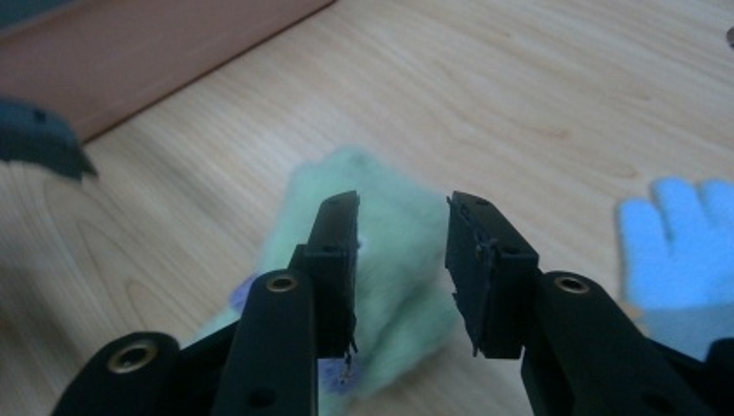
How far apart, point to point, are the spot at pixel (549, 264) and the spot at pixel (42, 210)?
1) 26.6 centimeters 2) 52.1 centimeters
1
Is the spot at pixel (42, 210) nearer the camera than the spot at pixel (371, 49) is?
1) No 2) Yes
2
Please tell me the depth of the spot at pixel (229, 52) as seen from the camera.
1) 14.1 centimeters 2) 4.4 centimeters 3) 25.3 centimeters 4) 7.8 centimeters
3
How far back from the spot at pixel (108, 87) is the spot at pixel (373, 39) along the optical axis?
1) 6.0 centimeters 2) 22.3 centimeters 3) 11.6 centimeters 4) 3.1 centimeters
1
